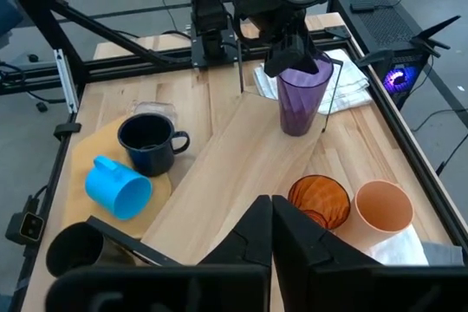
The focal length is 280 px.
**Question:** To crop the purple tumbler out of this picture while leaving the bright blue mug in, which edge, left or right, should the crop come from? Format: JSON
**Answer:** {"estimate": "right"}

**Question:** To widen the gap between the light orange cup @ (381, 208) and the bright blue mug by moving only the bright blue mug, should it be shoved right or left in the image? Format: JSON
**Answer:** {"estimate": "left"}

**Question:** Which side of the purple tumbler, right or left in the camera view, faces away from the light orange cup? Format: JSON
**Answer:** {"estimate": "left"}

